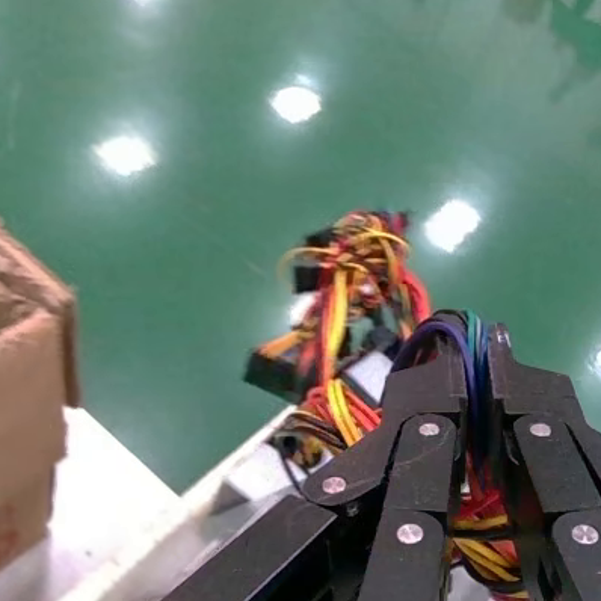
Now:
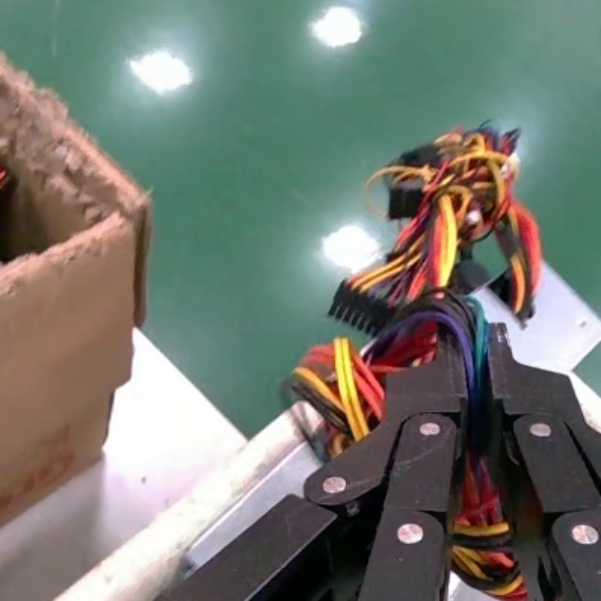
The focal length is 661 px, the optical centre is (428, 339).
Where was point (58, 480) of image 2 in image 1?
[3, 559]
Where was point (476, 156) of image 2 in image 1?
[368, 236]
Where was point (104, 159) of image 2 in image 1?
[31, 261]
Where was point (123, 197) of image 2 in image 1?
[47, 294]
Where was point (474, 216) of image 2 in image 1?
[367, 288]
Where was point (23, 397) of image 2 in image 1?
out of view
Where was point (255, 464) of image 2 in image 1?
[177, 526]
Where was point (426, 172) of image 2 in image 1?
[330, 251]
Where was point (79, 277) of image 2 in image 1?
[7, 367]
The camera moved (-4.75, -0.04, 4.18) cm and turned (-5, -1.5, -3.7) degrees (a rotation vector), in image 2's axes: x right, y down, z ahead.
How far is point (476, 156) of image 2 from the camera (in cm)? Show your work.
Same point in image 1: (368, 236)
Lens distortion: small
With the camera's turn undone = (368, 236) rotated by (5, 1.5, 3.7) degrees = (393, 173)
Shift in x = 393 - 476 = -83 px
Pixels from centre = 393 - 428 = -35 px
Depth = (focal length * move right - pixels from centre * move ahead) / shift = (661 * (-4.75) - (-35) * 4.18) / (-83) = (-3139.75 - (-146.3)) / (-83) = -2993.45 / (-83) = 36.1 cm
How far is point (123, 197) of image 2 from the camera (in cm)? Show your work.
Same point in image 1: (47, 294)
Lens distortion: small
With the camera's turn undone = (47, 294) rotated by (5, 1.5, 3.7) degrees = (71, 213)
Shift in x = 71 - 123 = -52 px
Pixels from centre = 71 - 428 = -357 px
Depth = (focal length * move right - pixels from centre * move ahead) / shift = (661 * (-4.75) - (-357) * 4.18) / (-52) = (-3139.75 - (-1492.26)) / (-52) = -1647.49 / (-52) = 31.7 cm
